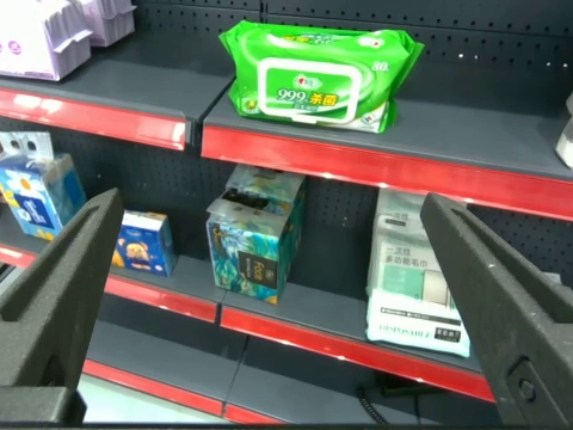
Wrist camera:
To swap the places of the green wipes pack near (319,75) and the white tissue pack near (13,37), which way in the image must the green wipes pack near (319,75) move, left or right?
Left.
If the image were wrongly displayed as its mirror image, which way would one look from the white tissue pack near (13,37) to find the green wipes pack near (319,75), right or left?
Left.
